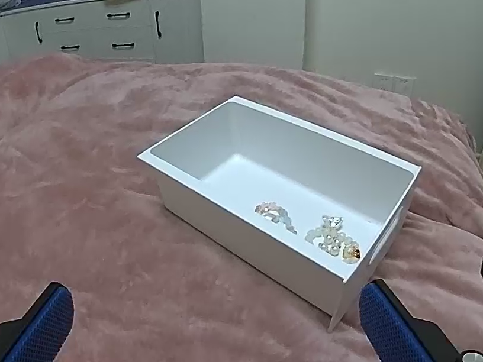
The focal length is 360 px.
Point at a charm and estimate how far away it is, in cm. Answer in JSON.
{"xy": [334, 238], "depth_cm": 43.1}
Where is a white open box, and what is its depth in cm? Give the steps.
Pixel: (352, 146)
Edge pixels: (230, 251), (323, 127)
Span in the image = sqrt((323 - 230)^2 + (251 - 127)^2) = 155 px
True span ≈ 19.0 cm
Distance from the camera = focal length * true span / span in the image = 360 * 19.0 / 155 = 44.1 cm
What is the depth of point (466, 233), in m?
0.389
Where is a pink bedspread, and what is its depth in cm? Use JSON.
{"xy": [32, 191], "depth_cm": 52.8}
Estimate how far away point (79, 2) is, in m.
1.655
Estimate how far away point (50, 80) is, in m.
0.807
